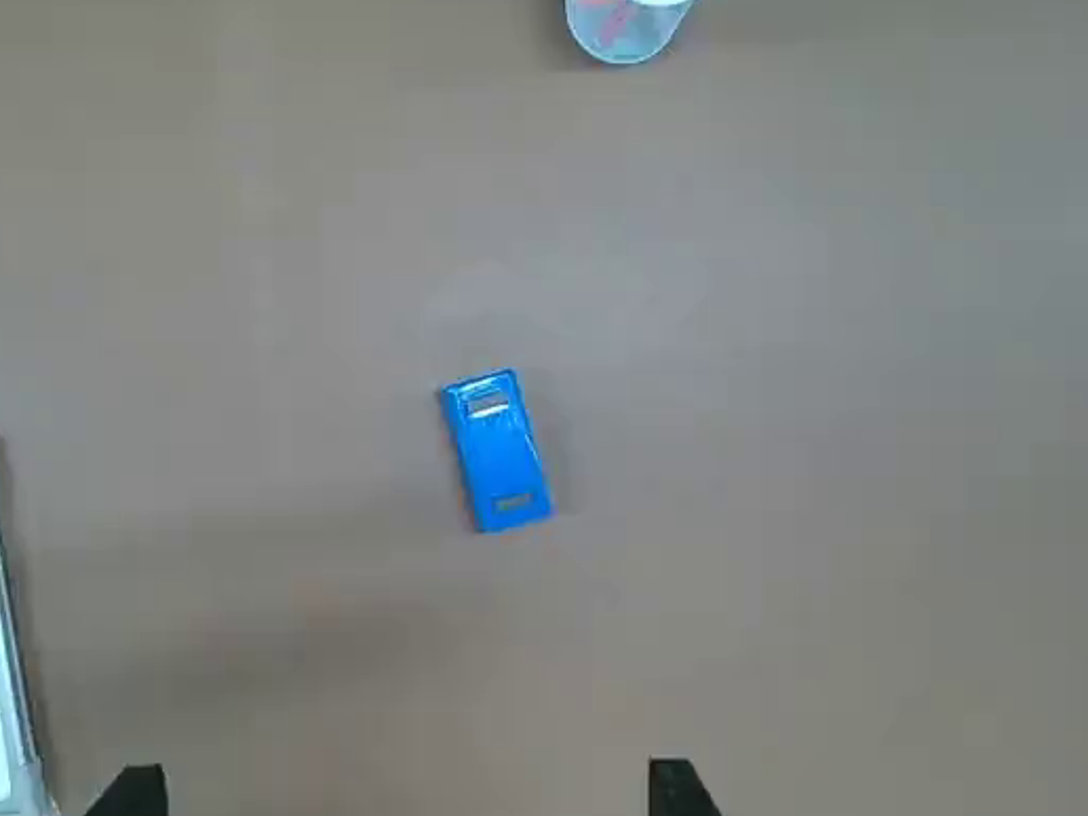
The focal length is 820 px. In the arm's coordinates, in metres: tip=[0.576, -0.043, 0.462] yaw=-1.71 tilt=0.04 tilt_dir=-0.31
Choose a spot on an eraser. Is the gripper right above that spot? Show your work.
Eraser: at (494, 450)
Spot straight below the gripper: (447, 506)
Gap right in the image ~ 0.034 m
Gap up in the image ~ 0.043 m
Image right, in the arm's axes = (cos(yaw), sin(yaw)) = (cos(-1.71), sin(-1.71)) = (-0.139, -0.990)
Image up, in the arm's axes = (-sin(yaw), cos(yaw)) = (0.990, -0.139)
Move = gap right * image right + gap up * image up = 0.034 * (-0.139, -0.990) + 0.043 * (0.990, -0.139) = (0.038, -0.040) m
Target = tip + move = (0.576, -0.043) + (0.038, -0.040) = (0.614, -0.083) m
Length of the move = sqrt(0.038**2 + (-0.040)**2) = 0.055 m
Lined up (within 0.02 m)? 0.055 >= 0.02, so no
